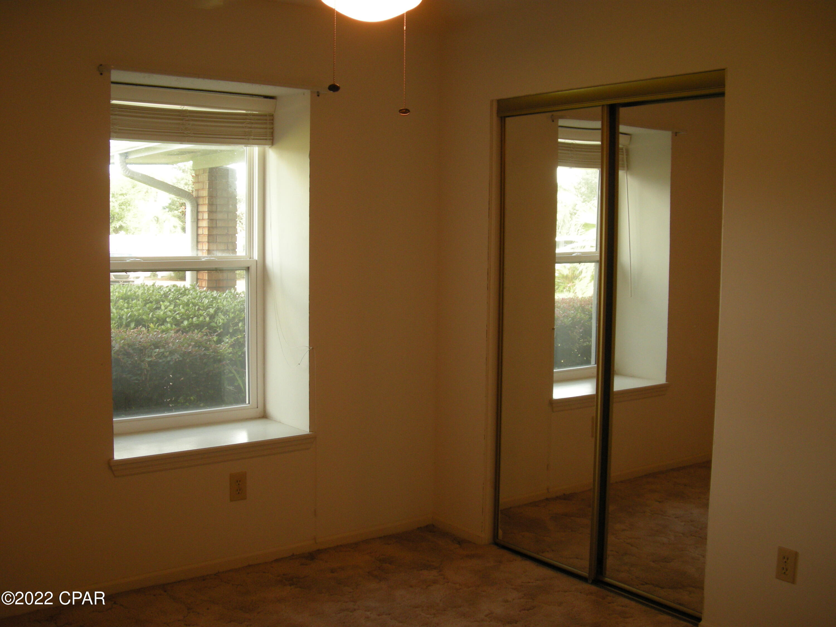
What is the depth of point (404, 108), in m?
2.256
